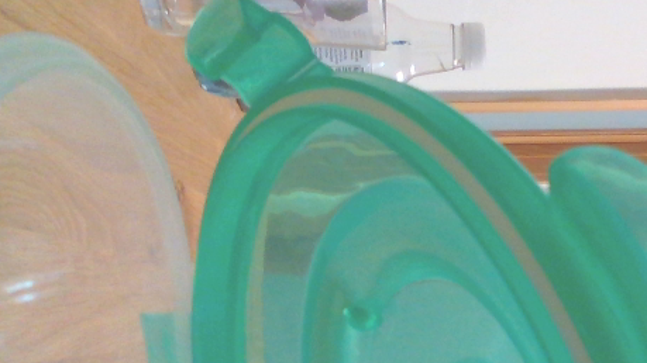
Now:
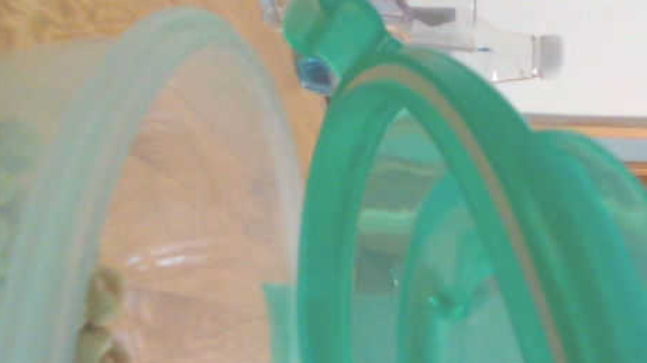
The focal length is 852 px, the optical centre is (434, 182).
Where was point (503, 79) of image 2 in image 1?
[423, 72]
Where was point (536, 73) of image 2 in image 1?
[457, 64]
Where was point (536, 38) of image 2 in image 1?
[455, 27]
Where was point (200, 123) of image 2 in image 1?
[73, 156]
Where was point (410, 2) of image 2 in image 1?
out of view
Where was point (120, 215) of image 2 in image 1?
out of view
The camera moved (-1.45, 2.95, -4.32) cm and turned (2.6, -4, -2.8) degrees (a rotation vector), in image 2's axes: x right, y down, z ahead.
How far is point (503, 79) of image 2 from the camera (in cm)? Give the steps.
Match in image 1: (423, 72)
Lens distortion: small
Without the rotation = (423, 72) rotated by (-2.6, 4, 2.8) degrees = (487, 112)
Shift in y = 112 - 79 = 33 px
Pixels from centre = 112 - 182 = -70 px
Depth = (focal length * move down - pixels from centre * move ahead) / shift = (852 * 2.95 - (-70) * (-4.32)) / 33 = (2513.4 - 302.4) / 33 = 2211 / 33 = 67.0 cm
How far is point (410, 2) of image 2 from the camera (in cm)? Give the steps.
Match in image 1: out of view, so can't triangulate
Depth by eye: about 53.6 cm
